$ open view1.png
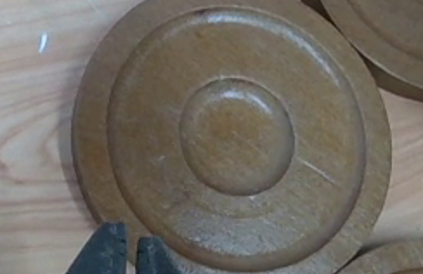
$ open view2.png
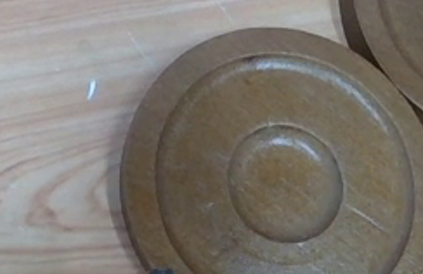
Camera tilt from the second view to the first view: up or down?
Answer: Down.
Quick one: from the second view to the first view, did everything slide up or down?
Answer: Up.
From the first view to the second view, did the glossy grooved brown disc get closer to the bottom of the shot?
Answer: Yes.
